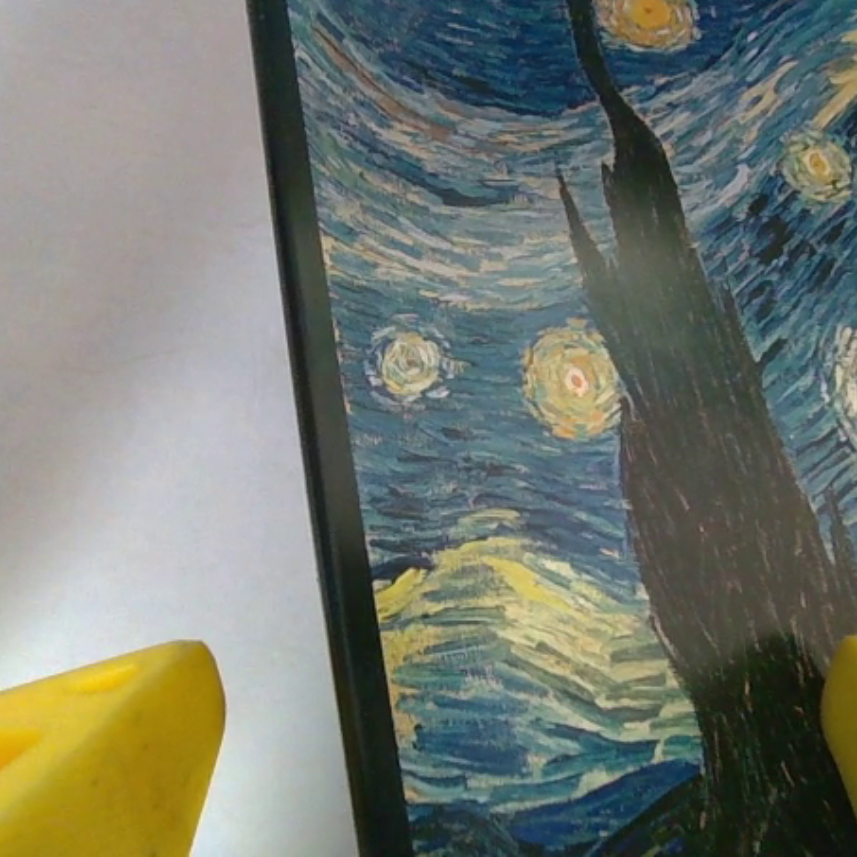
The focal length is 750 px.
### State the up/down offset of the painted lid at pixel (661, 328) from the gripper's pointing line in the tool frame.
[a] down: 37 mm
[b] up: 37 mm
b

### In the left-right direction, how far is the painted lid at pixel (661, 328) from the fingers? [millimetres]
Right: 19 mm

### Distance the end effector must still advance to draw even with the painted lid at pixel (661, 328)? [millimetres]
27 mm

